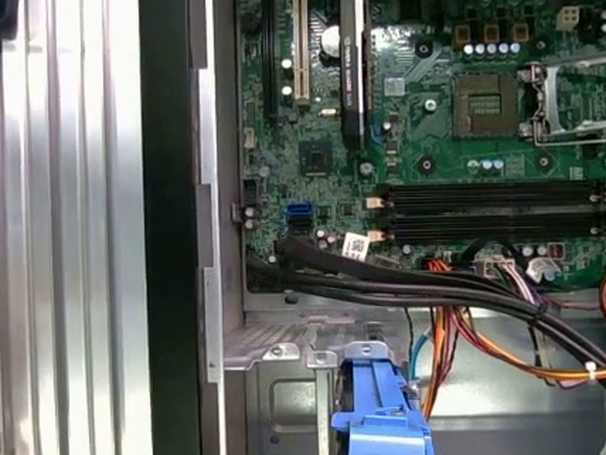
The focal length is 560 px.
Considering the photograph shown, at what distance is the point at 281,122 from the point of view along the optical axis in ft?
1.214

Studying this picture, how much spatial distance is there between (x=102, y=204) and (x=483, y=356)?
28.2 cm

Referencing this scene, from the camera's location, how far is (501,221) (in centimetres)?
34.7

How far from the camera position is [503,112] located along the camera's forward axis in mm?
354

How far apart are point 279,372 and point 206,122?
20.9 cm

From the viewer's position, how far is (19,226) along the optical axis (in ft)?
1.327

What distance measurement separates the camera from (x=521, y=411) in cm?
36.0

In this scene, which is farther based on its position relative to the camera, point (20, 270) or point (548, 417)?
point (20, 270)

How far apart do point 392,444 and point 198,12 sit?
0.575 ft

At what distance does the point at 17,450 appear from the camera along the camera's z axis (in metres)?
0.397

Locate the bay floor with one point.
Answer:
[306,386]

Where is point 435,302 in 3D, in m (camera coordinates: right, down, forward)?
(0.070, 0.039, 0.289)

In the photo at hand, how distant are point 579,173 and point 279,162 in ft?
0.633

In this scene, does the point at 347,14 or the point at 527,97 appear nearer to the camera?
the point at 347,14

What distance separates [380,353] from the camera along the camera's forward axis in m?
0.218

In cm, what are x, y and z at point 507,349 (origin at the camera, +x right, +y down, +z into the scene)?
(13.8, 8.2, 36.5)

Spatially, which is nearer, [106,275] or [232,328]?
[232,328]

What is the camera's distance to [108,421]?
0.392 meters
